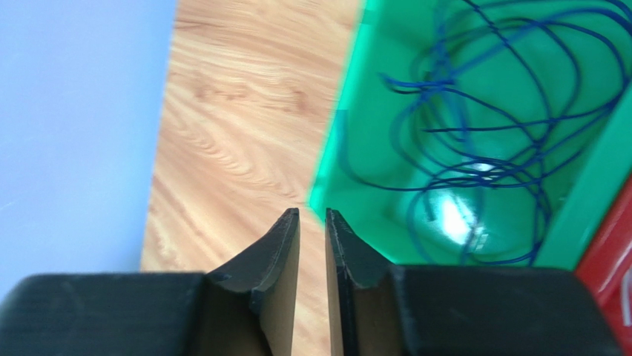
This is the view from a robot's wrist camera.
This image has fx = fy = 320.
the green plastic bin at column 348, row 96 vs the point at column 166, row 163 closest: green plastic bin at column 348, row 96
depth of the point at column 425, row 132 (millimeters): 213
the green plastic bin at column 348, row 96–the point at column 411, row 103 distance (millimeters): 58
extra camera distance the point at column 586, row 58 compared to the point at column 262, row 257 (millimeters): 72
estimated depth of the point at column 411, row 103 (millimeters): 203
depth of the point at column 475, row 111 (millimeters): 195
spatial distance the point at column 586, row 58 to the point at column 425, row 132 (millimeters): 88
